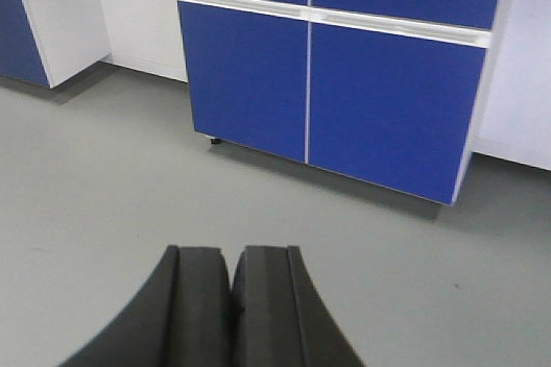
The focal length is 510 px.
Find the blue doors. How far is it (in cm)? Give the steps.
Pixel: (331, 80)
Edges: (310, 100), (468, 126)
Size in pixels = √((468 − 310)² + (126 − 100)²) = 160 px
Real size ≈ 36.4 cm
Depth = focal length × real size ÷ size in pixels = 510 × 36.4 ÷ 160 = 116.0 cm
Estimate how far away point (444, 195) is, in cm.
124.4
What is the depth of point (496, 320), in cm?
111.6
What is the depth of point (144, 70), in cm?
205.0
